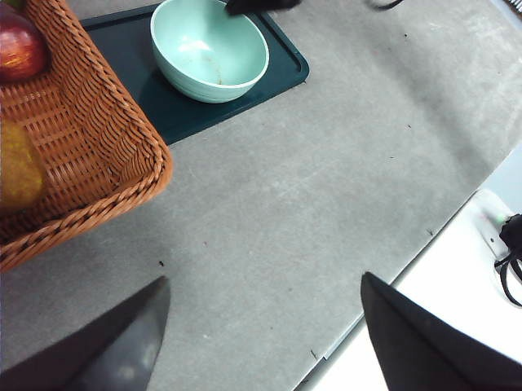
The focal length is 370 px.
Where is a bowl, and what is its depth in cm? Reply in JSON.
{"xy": [210, 53], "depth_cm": 43.6}
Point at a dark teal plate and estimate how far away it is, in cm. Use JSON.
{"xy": [120, 34], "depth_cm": 40.7}
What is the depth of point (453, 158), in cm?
53.6
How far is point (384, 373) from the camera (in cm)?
10.5
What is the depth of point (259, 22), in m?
0.50
